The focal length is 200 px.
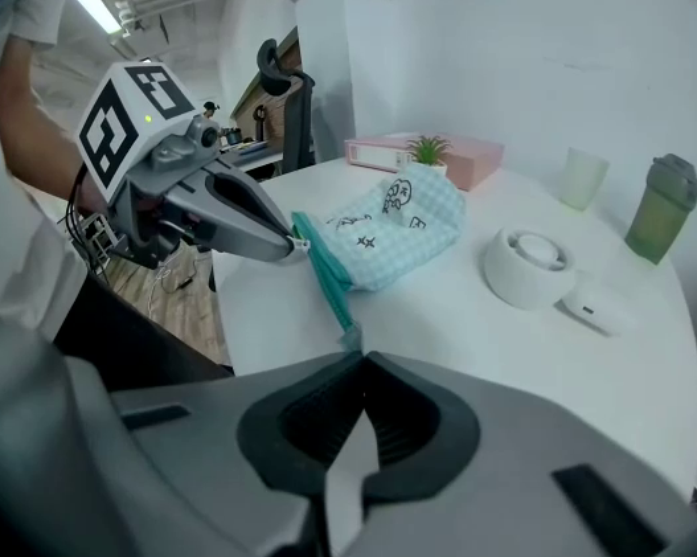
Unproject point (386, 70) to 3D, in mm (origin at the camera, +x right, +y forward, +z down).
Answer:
(110, 456, -699)

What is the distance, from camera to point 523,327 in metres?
0.12

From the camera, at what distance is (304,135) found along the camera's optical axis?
511 mm

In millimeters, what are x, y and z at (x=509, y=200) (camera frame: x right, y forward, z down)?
(258, 243, -121)

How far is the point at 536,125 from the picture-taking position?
26.2 cm

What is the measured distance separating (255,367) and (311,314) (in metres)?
0.06

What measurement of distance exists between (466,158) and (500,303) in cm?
24.2

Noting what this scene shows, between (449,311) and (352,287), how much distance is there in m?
0.08

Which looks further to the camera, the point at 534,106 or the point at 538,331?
the point at 534,106

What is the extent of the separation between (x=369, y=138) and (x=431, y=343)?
485 mm

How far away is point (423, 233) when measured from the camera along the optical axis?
0.17 m

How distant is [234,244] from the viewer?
0.15 meters

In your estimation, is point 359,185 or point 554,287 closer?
point 554,287

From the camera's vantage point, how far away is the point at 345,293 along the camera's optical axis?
0.17 metres

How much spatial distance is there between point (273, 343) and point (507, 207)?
0.34 metres

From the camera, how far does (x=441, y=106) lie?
0.44 meters

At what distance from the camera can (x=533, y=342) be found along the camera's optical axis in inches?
4.16

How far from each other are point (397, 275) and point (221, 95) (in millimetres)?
4636

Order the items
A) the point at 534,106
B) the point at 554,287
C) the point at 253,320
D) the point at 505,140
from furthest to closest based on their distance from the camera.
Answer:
the point at 505,140
the point at 534,106
the point at 253,320
the point at 554,287

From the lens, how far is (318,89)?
59.6 centimetres

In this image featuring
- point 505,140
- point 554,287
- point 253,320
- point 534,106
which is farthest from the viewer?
point 505,140

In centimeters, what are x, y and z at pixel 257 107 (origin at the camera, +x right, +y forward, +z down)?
(-110.2, 170.9, -188.3)

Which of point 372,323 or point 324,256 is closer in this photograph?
point 372,323
